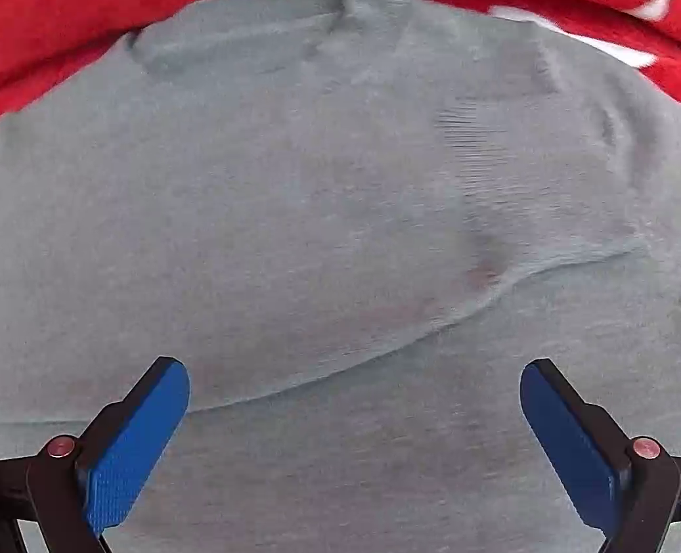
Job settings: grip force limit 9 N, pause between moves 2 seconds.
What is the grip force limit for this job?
The grip force limit is 9 N.

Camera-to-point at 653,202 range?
168mm.

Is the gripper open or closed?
The gripper is open.

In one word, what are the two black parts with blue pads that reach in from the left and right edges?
Gripper

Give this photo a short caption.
Robot gripper over folded grey knitwear

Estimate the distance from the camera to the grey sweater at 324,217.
173mm.

